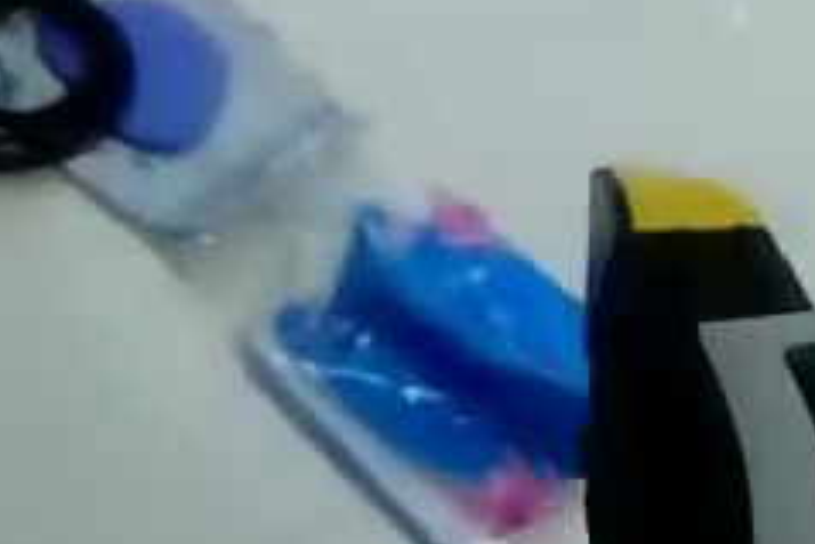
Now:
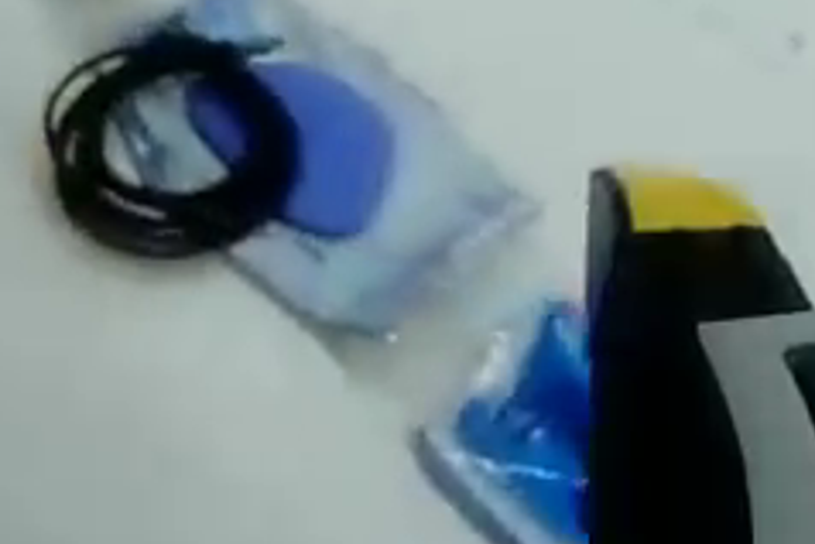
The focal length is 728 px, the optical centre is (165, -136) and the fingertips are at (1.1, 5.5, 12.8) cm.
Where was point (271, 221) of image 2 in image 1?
[105, 137]
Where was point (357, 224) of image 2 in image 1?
[189, 139]
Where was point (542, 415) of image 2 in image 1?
[364, 321]
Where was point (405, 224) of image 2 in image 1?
[235, 139]
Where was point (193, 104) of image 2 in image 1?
[41, 36]
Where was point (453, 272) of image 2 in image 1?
[272, 179]
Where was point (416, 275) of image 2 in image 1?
[239, 184]
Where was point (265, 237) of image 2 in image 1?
[99, 152]
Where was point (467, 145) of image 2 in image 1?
[296, 66]
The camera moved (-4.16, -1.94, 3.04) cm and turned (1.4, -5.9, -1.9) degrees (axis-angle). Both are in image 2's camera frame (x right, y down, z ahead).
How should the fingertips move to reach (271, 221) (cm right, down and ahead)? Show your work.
In image 1: (105, 137)
Lens distortion: too large to triangulate
Depth ≈ 26.7 cm
Right of the camera ≈ 4.3 cm
Down from the camera ≈ 14.5 cm
From the fingertips = (right, down, depth) - fingertips = (4.3, 14.5, 26.7) - (1.1, 5.5, 12.8) = (3.2, 9.0, 13.9) cm
Is that point where the fingertips would close? no
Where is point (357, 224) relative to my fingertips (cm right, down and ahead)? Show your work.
In image 1: (189, 139)
Lens distortion: too large to triangulate
Depth ≈ 26.1 cm
Right of the camera ≈ 7.8 cm
Down from the camera ≈ 14.6 cm
From the fingertips = (right, down, depth) - fingertips = (7.8, 14.6, 26.1) - (1.1, 5.5, 12.8) = (6.7, 9.1, 13.3) cm
Is that point where the fingertips would close? no
